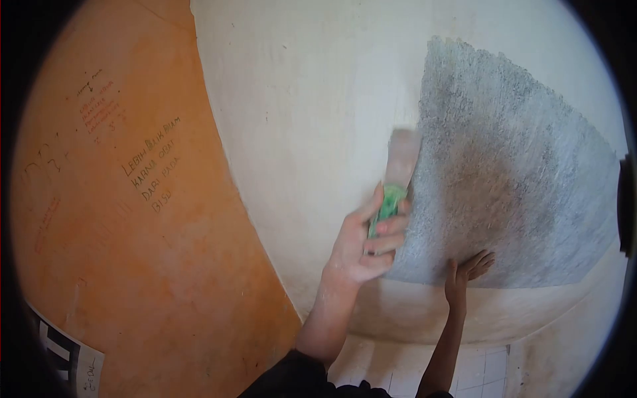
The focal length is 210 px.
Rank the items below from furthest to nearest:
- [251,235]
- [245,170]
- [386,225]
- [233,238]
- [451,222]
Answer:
[251,235] > [233,238] > [245,170] > [451,222] > [386,225]

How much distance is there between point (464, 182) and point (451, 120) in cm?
10.7

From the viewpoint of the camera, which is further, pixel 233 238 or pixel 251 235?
pixel 251 235

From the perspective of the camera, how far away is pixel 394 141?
0.810 feet

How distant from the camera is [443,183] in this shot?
0.28 m

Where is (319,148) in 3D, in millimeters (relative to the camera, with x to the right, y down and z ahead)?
(-5, -88, 306)

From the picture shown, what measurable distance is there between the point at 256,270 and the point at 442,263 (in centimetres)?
50.4

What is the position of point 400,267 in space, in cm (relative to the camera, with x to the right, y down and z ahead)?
(19.6, 15.5, 46.6)

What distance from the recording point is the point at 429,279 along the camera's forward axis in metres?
0.47

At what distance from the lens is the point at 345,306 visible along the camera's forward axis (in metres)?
0.28

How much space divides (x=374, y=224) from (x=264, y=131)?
0.731 feet

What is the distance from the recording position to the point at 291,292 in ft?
2.65

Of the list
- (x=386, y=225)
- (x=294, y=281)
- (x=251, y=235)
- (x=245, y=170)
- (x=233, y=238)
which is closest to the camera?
(x=386, y=225)

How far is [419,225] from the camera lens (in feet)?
1.16

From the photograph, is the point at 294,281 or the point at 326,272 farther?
the point at 294,281

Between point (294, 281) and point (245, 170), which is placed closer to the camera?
point (245, 170)

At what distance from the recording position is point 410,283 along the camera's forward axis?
1.688 ft

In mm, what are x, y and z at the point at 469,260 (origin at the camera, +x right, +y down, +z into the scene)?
(340, 126, 368)

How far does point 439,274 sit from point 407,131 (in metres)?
0.40

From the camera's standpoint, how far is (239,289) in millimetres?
475

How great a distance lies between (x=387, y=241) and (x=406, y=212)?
0.05 meters

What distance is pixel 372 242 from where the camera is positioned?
9.56 inches

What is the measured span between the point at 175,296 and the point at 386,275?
19.58 inches
